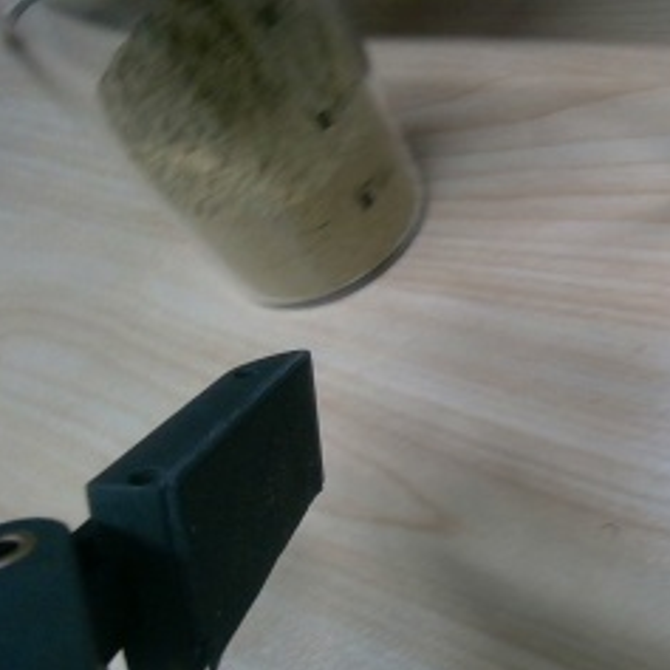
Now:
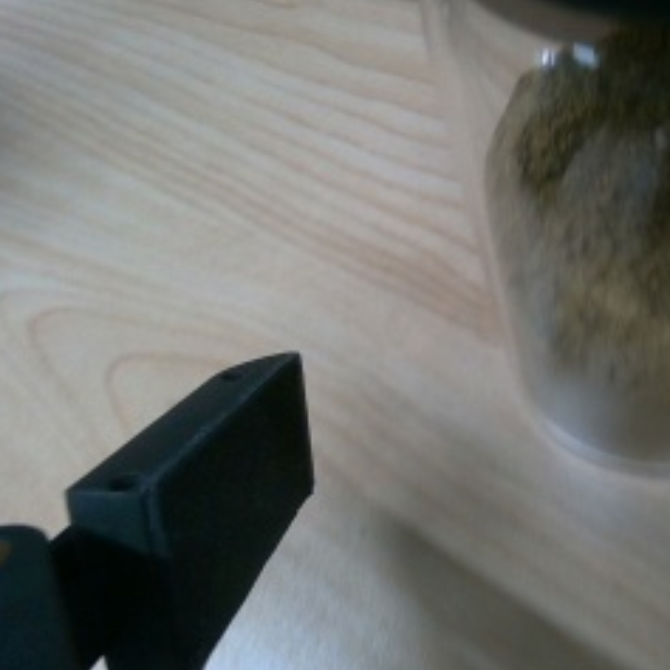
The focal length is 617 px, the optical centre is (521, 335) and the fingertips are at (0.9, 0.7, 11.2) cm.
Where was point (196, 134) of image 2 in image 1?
[36, 164]
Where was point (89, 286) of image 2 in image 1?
out of view
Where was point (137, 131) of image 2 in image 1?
out of view
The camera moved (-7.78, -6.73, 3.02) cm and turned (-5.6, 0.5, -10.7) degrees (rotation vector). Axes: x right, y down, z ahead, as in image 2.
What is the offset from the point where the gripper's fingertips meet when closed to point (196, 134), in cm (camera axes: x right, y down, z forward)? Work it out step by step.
Match in image 1: (36, 164)
Lens distortion: small
With the camera's turn undone = (36, 164) rotated by (5.6, -0.5, 10.7) degrees = (55, 3)
Shift in x = 55 - 196 = -141 px
Pixels from centre = 55 - 521 = -466 px
Depth = (focal length * move right - pixels from centre * move ahead) / shift = (617 * (-7.78) - (-466) * 3.02) / (-141) = (-4800.26 - (-1407.32)) / (-141) = -3392.94 / (-141) = 24.1 cm
Right of the camera ~ -12.9 cm
Down from the camera ~ -7.9 cm
Offset = (right, down, depth) - fingertips = (-12.9, -7.9, 24.1) - (0.9, 0.7, 11.2) = (-13.8, -8.6, 12.9) cm
Between the fingers? no
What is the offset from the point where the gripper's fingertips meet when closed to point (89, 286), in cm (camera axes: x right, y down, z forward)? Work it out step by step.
Match in image 1: out of view, so can't triangulate
Depth by eye ~ 19.9 cm
Right of the camera ~ -14.1 cm
Down from the camera ~ -1.6 cm
Offset = (right, down, depth) - fingertips = (-14.1, -1.6, 19.9) - (0.9, 0.7, 11.2) = (-15.0, -2.3, 8.7) cm
Between the fingers? no
